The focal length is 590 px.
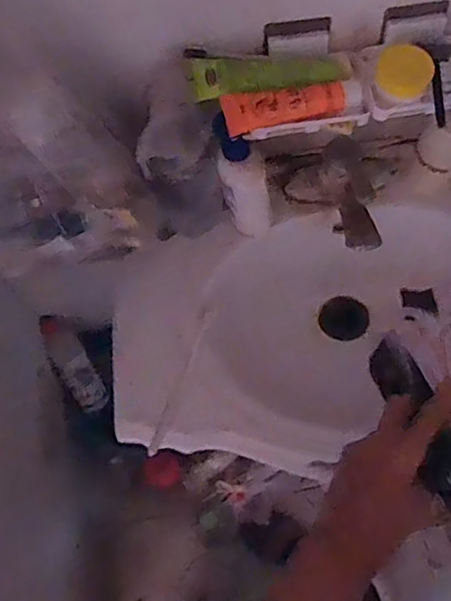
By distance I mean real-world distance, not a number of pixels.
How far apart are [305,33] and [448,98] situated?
176 millimetres

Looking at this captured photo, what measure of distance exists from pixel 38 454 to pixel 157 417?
0.599 m

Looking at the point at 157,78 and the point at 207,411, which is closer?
the point at 157,78

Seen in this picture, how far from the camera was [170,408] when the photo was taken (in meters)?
0.679

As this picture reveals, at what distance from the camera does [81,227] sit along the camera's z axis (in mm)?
592

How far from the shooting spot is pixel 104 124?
0.557 m

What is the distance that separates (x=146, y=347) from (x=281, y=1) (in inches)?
15.84

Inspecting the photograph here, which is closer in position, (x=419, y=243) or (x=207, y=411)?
(x=207, y=411)

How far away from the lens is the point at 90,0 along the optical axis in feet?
1.642

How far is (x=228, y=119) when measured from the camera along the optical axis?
1.851 feet

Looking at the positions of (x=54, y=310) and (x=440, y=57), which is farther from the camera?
(x=54, y=310)

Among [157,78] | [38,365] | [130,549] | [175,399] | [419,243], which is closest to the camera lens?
[157,78]

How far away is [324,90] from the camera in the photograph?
1.838 feet

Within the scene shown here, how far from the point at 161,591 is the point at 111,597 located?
0.103m

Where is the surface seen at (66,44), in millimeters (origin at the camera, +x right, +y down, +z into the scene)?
(-142, -231, 511)

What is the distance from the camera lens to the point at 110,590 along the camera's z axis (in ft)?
4.204

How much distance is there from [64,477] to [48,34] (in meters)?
0.928

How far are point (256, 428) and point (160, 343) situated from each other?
0.478ft

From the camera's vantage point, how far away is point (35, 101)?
0.518 m

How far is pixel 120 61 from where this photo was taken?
53.6 cm

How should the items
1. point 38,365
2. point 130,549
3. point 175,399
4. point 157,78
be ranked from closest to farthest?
point 157,78 → point 175,399 → point 38,365 → point 130,549

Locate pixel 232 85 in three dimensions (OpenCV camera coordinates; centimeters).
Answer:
(0.8, -22.2, 57.5)

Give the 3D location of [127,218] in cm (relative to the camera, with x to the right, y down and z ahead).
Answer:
(-10.0, -9.0, 61.5)
